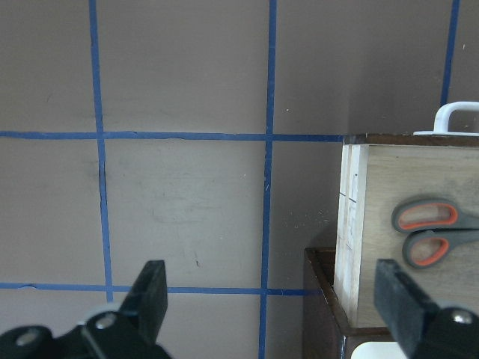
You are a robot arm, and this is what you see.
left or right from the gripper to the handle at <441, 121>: right
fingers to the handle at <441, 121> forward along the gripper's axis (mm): 292
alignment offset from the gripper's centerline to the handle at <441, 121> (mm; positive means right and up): 224, 52
